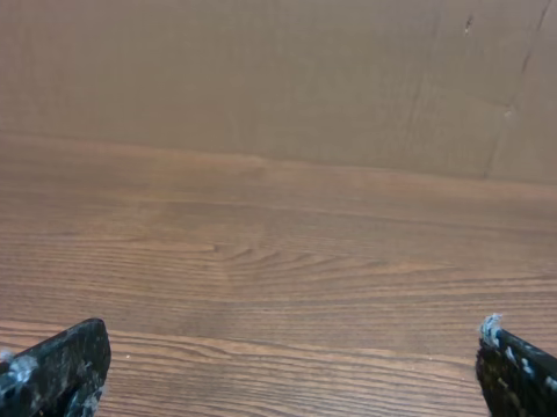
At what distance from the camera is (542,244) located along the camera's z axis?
44.3 cm

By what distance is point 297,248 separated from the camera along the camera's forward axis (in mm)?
410

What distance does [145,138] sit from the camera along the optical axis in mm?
630

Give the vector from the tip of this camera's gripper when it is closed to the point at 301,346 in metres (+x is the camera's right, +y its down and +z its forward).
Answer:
(0.014, 0.076, 0.203)

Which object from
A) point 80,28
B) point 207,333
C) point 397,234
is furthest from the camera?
point 80,28

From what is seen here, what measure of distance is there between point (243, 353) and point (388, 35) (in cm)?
46.4

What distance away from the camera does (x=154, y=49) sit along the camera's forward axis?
0.560 meters

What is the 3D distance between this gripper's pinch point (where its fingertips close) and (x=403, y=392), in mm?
216

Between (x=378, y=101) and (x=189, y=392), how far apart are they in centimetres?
47.4

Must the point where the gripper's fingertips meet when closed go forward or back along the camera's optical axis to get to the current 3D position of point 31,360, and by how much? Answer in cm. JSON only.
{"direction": "back", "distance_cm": 2.4}

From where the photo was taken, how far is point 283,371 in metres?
0.278

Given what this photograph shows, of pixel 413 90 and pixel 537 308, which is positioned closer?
pixel 537 308

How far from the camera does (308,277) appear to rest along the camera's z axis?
1.217 ft

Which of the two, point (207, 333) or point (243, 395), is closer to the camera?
point (243, 395)

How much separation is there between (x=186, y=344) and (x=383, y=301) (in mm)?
177

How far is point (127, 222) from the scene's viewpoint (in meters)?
0.433

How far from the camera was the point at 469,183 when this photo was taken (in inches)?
22.94

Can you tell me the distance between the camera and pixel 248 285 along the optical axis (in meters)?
0.356

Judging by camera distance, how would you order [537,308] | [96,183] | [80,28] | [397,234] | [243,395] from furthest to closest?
[80,28], [96,183], [397,234], [537,308], [243,395]

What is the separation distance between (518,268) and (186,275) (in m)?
0.355

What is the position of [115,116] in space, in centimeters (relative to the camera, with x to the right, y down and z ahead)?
(-26.0, -14.7, 61.5)

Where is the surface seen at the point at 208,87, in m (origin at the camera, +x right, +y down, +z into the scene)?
(-0.106, -0.185, 0.581)

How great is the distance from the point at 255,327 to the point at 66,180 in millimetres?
355

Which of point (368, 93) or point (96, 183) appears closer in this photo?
point (96, 183)

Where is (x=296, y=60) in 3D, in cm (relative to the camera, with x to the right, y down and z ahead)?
(2.7, -21.7, 55.1)

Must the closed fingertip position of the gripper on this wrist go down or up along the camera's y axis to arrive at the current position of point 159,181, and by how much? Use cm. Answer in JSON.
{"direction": "up", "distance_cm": 7.1}

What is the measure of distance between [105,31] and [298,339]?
513 mm
